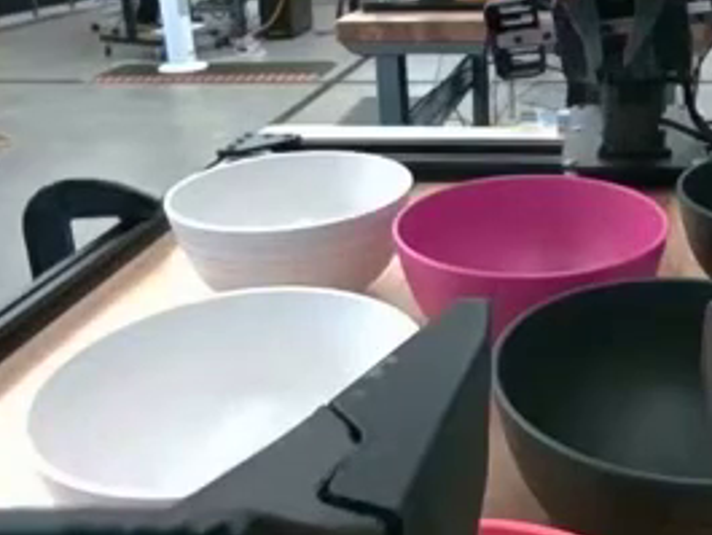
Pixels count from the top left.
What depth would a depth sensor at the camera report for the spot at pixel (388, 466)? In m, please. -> 0.07 m
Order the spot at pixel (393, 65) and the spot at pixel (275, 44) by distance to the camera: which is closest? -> the spot at pixel (393, 65)
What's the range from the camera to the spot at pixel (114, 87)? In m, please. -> 4.91 m
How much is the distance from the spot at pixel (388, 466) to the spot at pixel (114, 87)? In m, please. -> 5.10 m
